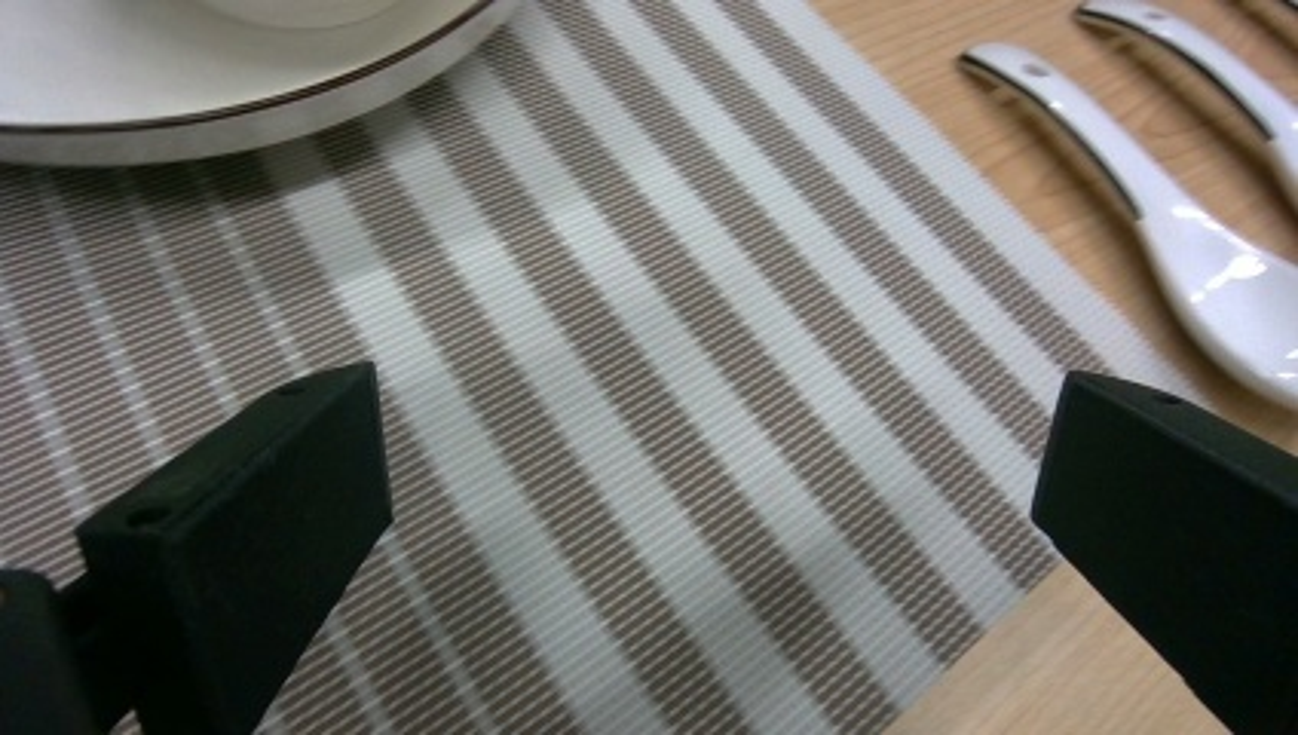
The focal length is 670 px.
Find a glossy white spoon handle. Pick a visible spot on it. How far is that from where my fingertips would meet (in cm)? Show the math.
Where the fingertips would meet: pixel (705, 412), depth ≈ 11.4 cm
Glossy white spoon handle: pixel (1002, 62), depth ≈ 18.3 cm
Forward = object depth − fingertip depth = 18.3 − 11.4 = 6.9 cm
Right of the fingertips ≈ 8.8 cm
Down from the fingertips ≈ -9.2 cm
Distance = √(forward² + right² + down²) = √(6.9² + 8.8² + (-9.2)²) = 14.5 cm
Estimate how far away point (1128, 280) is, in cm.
16.3
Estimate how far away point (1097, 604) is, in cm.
12.6
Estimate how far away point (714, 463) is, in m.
0.127
